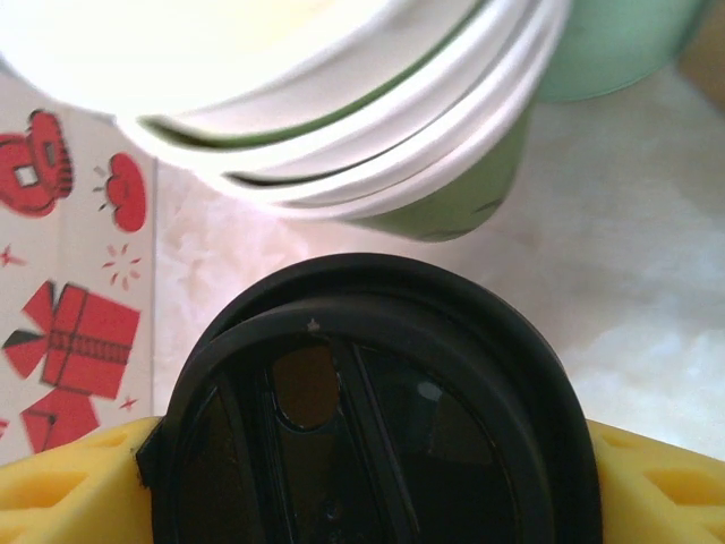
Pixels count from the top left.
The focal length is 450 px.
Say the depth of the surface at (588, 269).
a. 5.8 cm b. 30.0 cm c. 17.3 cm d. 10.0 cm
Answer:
c. 17.3 cm
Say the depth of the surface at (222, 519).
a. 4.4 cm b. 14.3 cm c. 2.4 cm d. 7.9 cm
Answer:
d. 7.9 cm
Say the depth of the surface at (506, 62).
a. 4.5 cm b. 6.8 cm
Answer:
b. 6.8 cm
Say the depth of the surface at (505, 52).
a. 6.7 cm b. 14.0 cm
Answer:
a. 6.7 cm
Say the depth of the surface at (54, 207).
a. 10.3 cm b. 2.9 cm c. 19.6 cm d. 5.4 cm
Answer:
c. 19.6 cm
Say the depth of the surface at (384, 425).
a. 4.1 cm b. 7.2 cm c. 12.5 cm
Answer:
b. 7.2 cm
